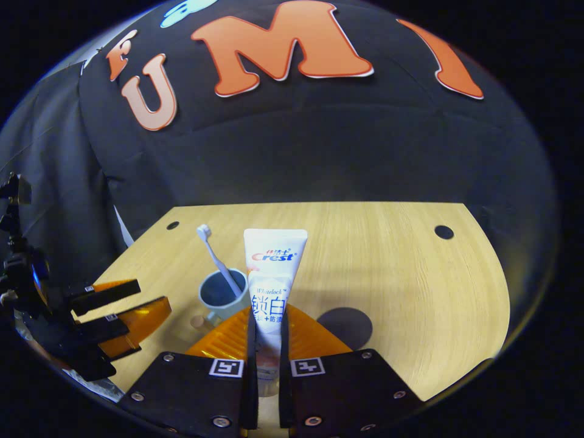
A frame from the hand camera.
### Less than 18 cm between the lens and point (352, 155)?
nope

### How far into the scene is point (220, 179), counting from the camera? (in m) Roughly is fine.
around 0.59 m

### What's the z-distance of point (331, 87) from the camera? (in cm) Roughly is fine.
around 33 cm

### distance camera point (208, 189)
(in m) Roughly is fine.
around 0.63 m

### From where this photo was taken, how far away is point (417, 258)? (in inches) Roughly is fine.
around 13 in

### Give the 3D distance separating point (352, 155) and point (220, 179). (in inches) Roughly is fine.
around 16 in

